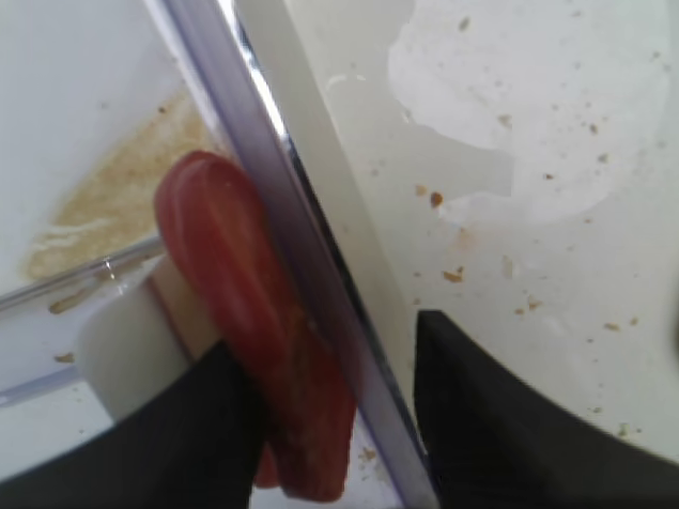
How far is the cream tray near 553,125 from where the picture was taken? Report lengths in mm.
139 mm

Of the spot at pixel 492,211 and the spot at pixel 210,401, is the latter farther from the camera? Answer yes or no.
no

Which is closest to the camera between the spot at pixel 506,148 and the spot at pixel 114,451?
the spot at pixel 114,451

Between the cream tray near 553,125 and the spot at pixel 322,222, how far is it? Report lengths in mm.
68 mm

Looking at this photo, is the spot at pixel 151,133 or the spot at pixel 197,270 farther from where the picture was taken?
the spot at pixel 151,133

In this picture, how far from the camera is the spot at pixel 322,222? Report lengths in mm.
151 mm

